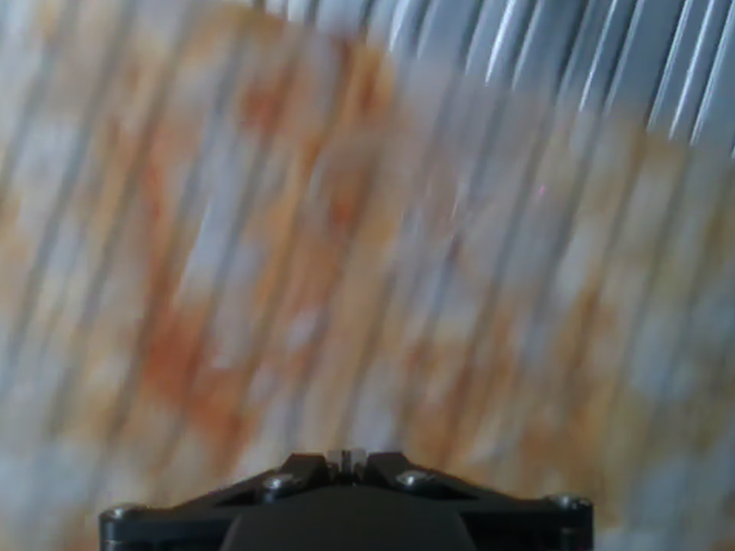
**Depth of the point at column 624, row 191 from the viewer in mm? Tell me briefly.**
547 mm from the camera.

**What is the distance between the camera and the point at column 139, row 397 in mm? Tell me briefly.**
Roughly 497 mm.

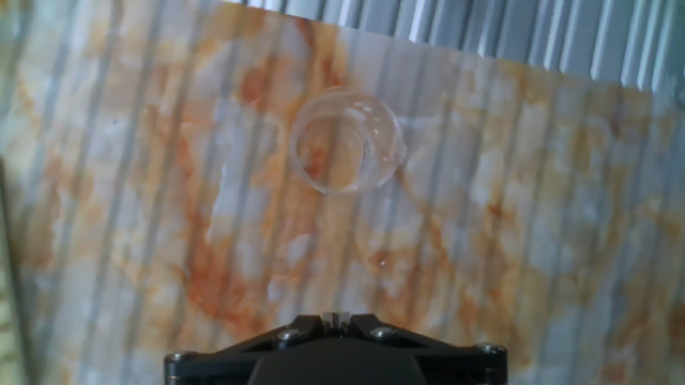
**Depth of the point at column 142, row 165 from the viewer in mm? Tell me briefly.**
486 mm from the camera.

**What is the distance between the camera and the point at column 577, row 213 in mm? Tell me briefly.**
Roughly 555 mm.

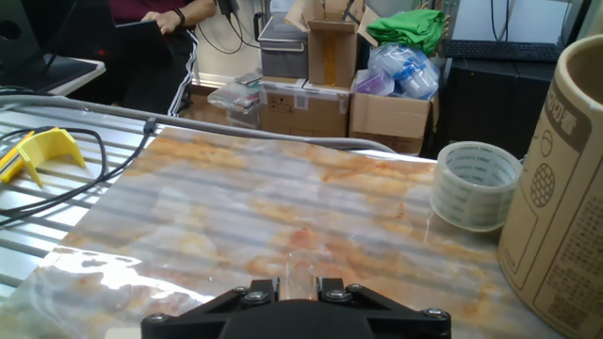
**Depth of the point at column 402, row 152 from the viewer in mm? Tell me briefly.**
1672 mm from the camera.

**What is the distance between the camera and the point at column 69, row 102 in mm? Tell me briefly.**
Roughly 714 mm.

